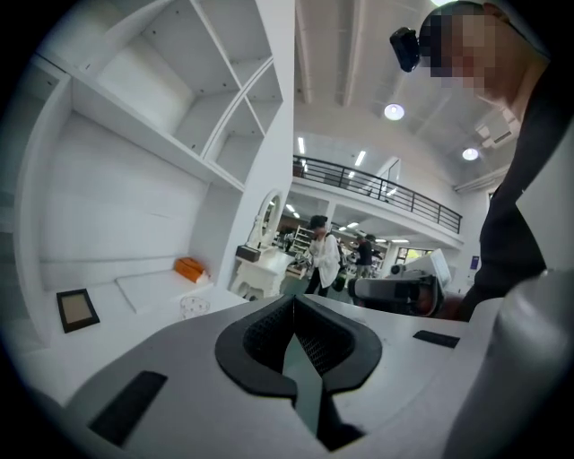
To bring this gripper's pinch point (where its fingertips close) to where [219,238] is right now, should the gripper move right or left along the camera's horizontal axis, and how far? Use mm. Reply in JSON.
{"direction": "left", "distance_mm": 369}

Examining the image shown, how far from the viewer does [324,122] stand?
153.03 inches

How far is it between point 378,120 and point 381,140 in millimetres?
734

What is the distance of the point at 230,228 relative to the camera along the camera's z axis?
0.636 meters

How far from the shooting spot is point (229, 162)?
645 mm

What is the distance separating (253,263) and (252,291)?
328 mm

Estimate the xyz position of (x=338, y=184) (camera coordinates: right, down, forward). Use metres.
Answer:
(1.520, -1.456, 4.044)

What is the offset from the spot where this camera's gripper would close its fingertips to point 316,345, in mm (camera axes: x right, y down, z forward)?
(9, 25, -35)

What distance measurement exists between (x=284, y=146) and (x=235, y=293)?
181.0 cm

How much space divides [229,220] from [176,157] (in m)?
0.366

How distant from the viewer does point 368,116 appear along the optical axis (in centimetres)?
345.7

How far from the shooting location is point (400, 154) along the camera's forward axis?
11.699ft

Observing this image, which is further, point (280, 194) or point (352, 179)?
point (352, 179)

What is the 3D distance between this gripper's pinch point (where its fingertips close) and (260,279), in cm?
120.7

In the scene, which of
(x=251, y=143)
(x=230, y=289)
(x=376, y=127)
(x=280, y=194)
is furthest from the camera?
(x=376, y=127)

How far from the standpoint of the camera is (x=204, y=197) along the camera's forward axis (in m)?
0.670

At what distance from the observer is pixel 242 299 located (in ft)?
2.002

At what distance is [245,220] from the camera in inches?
48.93

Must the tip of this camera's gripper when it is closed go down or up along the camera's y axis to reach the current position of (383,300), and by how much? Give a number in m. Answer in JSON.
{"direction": "down", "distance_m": 0.032}

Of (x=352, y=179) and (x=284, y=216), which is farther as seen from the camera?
(x=284, y=216)

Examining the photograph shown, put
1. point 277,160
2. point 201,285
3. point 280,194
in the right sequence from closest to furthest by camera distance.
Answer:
point 201,285 < point 277,160 < point 280,194

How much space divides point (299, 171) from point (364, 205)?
231.7 centimetres

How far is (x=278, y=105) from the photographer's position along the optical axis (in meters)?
0.637

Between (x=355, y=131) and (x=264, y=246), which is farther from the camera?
(x=355, y=131)

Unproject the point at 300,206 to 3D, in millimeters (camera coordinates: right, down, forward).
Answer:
(356, -805, 4581)

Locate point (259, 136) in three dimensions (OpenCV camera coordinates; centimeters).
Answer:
(-16.4, -49.7, 62.9)

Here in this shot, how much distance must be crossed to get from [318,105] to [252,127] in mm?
5183
